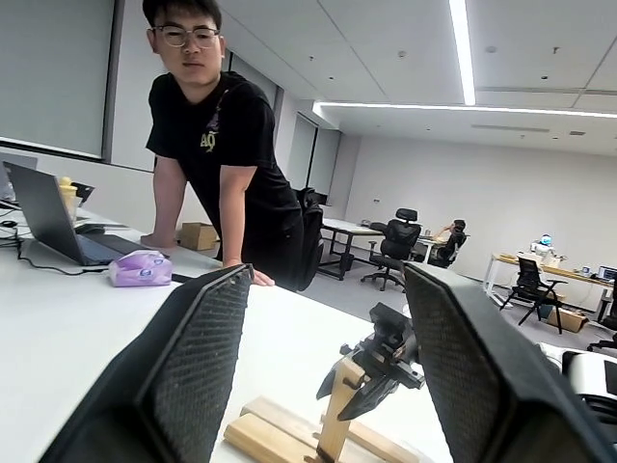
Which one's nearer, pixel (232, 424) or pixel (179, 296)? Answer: pixel (179, 296)
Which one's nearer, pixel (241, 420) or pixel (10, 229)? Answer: pixel (241, 420)
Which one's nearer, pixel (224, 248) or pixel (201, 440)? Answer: pixel (201, 440)
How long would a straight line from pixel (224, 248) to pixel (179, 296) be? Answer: around 906 mm
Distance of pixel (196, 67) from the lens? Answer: around 799 mm
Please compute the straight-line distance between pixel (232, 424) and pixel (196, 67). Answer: around 872 mm
